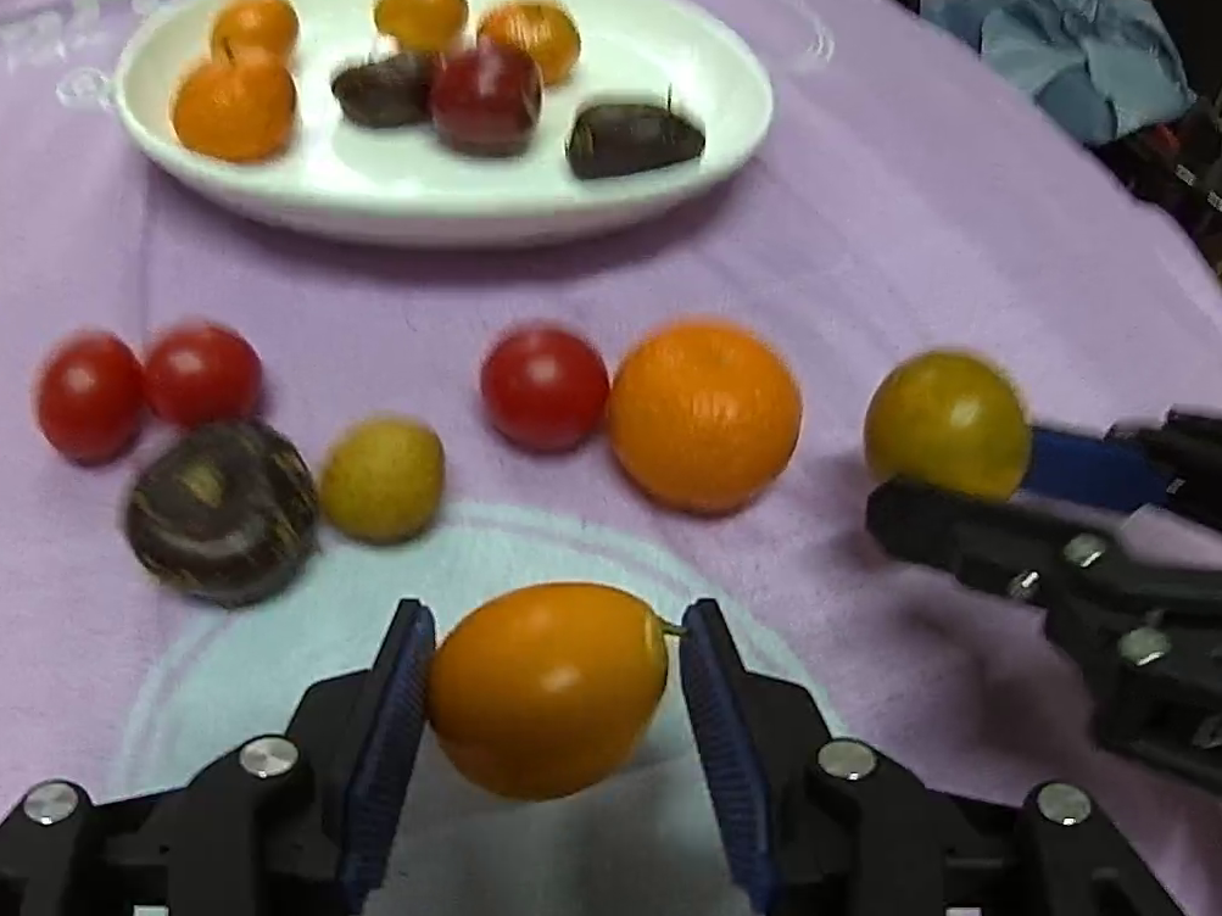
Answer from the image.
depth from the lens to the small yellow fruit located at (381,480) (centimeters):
15
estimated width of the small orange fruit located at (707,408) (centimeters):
4
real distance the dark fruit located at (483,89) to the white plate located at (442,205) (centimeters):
7
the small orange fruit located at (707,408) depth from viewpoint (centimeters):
15
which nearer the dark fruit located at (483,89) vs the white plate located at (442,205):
white plate
